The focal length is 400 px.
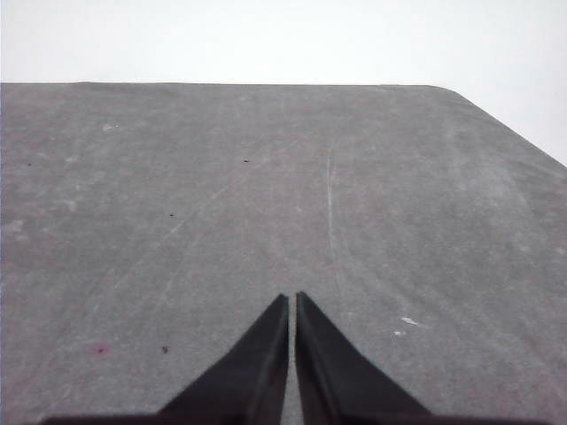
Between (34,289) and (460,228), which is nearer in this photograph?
(34,289)

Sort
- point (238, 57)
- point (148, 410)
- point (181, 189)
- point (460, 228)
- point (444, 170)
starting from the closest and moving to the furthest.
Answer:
point (148, 410) < point (460, 228) < point (181, 189) < point (444, 170) < point (238, 57)

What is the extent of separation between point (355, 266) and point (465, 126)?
36.2cm

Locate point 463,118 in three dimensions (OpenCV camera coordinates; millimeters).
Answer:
(256, -138, 597)

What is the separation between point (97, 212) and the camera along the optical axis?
355 millimetres

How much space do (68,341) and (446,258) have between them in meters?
0.28

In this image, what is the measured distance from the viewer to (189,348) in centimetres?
24.3

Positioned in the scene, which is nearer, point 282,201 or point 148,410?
point 148,410

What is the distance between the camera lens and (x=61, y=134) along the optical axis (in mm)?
485

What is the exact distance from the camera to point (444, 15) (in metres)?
0.65

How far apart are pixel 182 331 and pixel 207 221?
0.387ft

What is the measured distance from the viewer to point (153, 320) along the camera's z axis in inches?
10.21

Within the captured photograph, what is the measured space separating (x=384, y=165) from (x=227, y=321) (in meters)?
0.28

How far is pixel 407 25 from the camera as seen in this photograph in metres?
0.66

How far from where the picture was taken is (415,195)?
40.5cm

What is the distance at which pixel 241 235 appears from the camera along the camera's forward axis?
1.105 ft

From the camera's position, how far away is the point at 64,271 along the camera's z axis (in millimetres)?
292

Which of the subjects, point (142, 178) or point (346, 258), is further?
point (142, 178)

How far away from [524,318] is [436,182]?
0.18m

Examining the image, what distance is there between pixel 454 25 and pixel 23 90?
0.69 m

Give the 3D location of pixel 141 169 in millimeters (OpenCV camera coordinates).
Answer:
(-158, -44, 422)

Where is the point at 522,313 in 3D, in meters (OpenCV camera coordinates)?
(0.160, 0.071, 0.279)

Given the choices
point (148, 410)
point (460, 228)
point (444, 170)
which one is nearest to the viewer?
point (148, 410)
